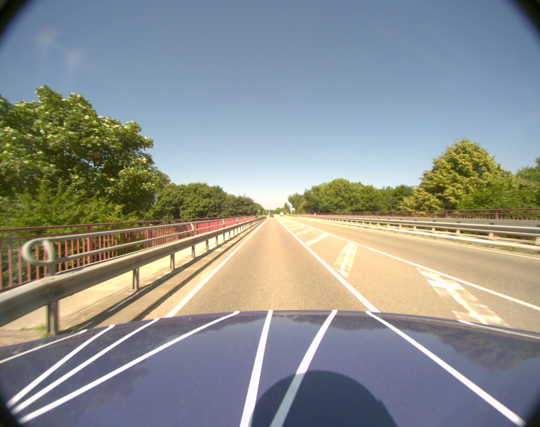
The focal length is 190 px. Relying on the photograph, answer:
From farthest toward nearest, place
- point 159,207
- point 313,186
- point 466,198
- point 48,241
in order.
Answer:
1. point 313,186
2. point 159,207
3. point 466,198
4. point 48,241

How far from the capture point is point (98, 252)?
5546 mm

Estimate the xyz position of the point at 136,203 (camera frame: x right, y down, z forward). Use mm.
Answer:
(-7192, -669, 10162)

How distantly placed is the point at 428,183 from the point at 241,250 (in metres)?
16.0

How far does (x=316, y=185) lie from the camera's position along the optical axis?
183ft

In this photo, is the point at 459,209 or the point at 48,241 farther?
the point at 459,209

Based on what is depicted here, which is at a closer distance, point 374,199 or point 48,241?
point 48,241

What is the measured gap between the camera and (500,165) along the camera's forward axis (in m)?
12.9

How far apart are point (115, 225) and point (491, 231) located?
1331 centimetres

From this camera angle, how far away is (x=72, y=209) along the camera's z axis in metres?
5.46

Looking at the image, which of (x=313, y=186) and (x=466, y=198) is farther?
(x=313, y=186)

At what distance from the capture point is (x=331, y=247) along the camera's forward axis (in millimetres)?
8791

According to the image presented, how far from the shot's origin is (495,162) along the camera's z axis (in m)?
13.8

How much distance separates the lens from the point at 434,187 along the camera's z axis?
14.9m

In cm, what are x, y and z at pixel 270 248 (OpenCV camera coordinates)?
(-4, 158, 928)

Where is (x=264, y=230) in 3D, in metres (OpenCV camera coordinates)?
(-0.69, 1.46, 18.81)

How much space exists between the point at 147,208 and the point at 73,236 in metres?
5.91

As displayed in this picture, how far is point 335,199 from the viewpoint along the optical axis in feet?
183

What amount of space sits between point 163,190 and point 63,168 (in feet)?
143

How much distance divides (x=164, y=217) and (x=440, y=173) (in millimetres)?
48797

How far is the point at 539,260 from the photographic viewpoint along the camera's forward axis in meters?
5.55

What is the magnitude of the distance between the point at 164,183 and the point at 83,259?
165 ft

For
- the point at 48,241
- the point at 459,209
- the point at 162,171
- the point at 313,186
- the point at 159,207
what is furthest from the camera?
the point at 313,186
